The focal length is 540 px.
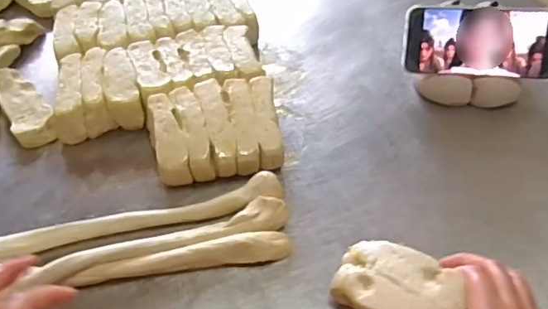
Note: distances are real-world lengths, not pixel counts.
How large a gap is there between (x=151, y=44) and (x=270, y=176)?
0.743ft

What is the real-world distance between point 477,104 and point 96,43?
1.429ft

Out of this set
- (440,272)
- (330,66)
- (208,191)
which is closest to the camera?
(440,272)

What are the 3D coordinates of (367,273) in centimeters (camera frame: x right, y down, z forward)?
(7.1, 9.3, 45.0)

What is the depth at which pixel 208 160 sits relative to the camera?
20.70 inches

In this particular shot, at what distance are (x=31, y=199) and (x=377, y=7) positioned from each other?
0.491 metres

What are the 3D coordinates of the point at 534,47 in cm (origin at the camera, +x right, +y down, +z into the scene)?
(27.3, -11.6, 59.9)

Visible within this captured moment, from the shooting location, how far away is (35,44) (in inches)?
26.66

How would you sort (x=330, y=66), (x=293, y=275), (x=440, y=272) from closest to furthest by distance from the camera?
(x=440, y=272), (x=293, y=275), (x=330, y=66)

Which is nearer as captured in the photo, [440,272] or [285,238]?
[440,272]

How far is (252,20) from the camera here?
25.81 inches

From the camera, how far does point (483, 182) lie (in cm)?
55.5

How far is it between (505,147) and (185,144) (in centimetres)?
32.8

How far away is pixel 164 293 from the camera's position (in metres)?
0.475

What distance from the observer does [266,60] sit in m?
0.667

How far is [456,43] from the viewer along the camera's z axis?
0.599m

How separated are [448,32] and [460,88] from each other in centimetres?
6.2

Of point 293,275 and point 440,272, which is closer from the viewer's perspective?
point 440,272

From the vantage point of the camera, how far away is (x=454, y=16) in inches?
23.30

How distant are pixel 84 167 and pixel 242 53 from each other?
215 mm

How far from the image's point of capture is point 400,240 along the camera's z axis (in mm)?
507

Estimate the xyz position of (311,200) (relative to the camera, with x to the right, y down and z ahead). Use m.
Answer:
(0.033, 0.043, 0.533)

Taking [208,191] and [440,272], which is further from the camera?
[208,191]
